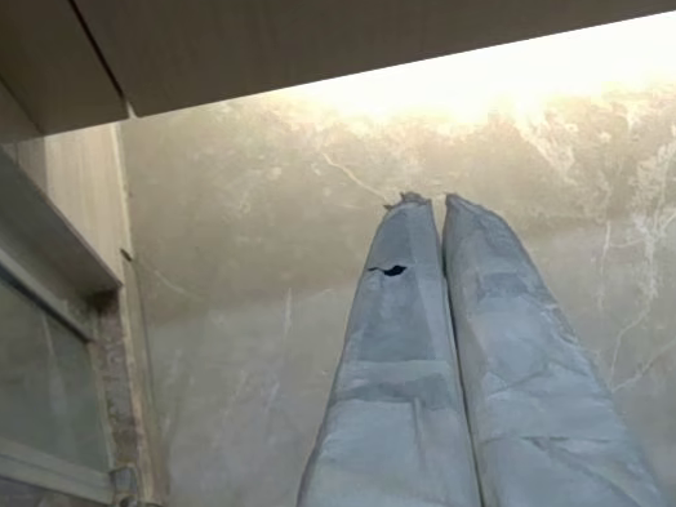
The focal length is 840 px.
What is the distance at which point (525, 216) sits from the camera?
2.408 ft

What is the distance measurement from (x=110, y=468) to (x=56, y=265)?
0.153 m

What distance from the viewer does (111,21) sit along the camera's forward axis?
1.512 feet

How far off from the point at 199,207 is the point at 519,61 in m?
0.329

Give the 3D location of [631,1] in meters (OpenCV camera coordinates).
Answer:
(0.195, -0.167, 0.554)

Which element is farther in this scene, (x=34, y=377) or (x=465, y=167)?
(x=465, y=167)

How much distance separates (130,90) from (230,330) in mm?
250

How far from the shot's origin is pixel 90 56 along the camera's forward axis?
1.593ft

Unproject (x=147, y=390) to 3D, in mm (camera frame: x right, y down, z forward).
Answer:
(-153, 111, 679)

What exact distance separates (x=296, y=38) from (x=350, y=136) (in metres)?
0.264

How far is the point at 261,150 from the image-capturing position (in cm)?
77.1

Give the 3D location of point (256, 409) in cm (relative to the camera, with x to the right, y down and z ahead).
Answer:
(-6.6, 12.7, 68.2)

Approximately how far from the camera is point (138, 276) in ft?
2.390

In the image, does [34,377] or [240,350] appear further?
[240,350]

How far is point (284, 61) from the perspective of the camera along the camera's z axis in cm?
53.2

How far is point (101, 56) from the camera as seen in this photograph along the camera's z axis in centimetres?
49.2

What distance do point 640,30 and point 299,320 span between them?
432mm

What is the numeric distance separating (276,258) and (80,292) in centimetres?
16.8

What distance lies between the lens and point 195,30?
0.487 m

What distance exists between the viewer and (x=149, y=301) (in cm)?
72.0
